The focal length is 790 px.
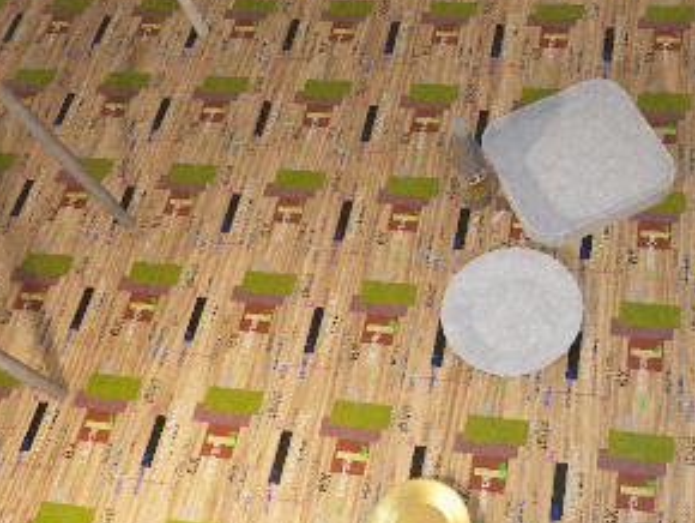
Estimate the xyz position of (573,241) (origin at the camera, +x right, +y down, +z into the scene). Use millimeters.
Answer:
(431, -40, 1466)

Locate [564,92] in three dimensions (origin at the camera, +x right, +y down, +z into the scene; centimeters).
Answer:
(44.6, -34.7, 159.7)

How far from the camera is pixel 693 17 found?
1.657 m

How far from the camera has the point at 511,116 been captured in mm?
1606

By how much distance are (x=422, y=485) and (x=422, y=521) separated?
2.29 inches

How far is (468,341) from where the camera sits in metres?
1.414

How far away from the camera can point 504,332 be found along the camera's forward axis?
4.632 feet

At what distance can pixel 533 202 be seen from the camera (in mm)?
1532

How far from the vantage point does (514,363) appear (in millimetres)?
1367

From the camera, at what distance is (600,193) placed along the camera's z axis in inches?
59.13

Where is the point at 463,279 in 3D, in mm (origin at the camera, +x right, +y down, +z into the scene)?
(220, 34, 1473)

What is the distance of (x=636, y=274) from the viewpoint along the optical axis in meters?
1.400

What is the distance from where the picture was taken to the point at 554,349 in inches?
53.39
